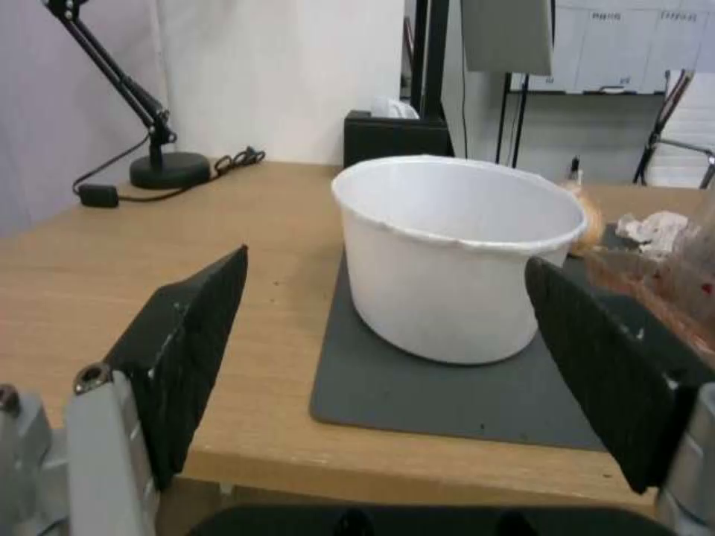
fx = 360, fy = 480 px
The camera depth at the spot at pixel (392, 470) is 22.9 centimetres.
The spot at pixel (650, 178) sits 208.8 centimetres from the camera.
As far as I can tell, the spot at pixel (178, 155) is 73.6 centimetres from the camera.
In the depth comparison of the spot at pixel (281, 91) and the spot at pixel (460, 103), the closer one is the spot at pixel (281, 91).
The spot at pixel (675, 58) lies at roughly 248.6 centimetres from the camera.
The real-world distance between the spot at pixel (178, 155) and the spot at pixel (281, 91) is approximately 24.3 centimetres.
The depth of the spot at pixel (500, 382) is 28.6 centimetres.
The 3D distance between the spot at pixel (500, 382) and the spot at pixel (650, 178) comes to 246.0 centimetres.
